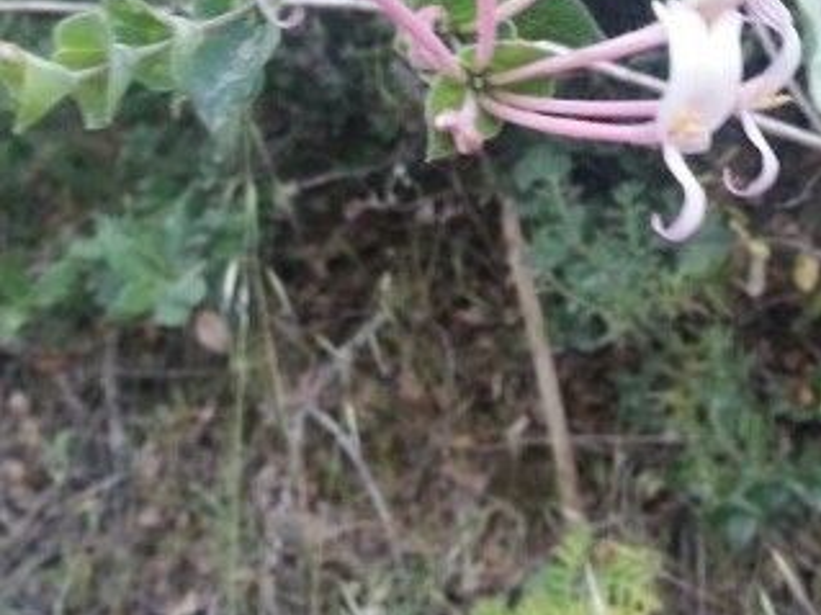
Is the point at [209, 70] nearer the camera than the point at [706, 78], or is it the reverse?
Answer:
The point at [706, 78] is the nearer one.
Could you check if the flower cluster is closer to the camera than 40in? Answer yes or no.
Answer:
Yes.
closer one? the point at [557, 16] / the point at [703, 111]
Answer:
The point at [703, 111] sits closer.
